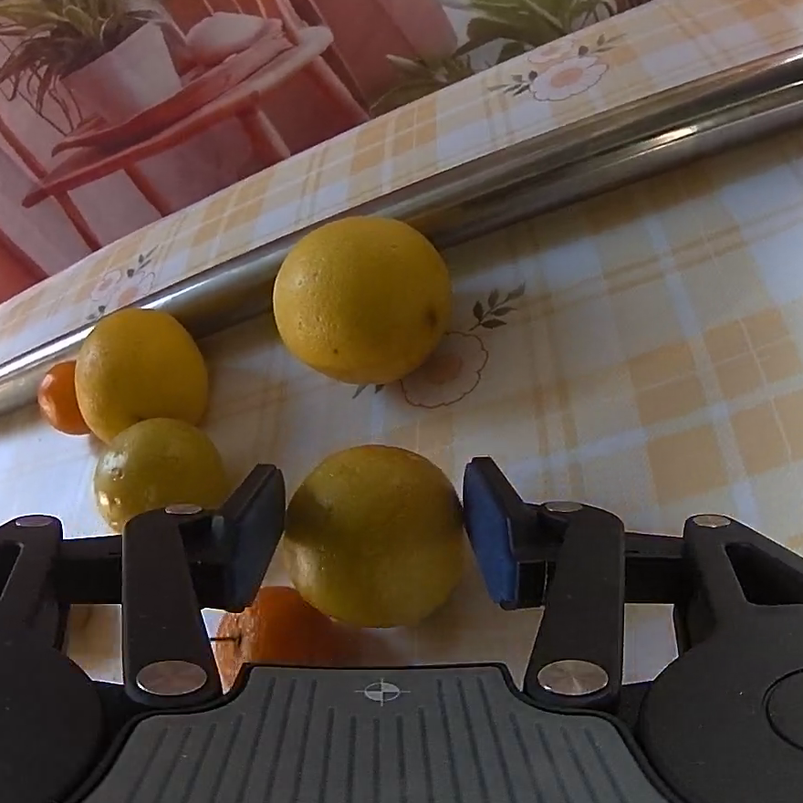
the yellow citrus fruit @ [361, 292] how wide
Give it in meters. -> Roughly 0.058m.
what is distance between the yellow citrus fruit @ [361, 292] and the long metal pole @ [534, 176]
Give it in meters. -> 0.077m or so.
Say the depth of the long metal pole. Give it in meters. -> Roughly 0.229m from the viewpoint.
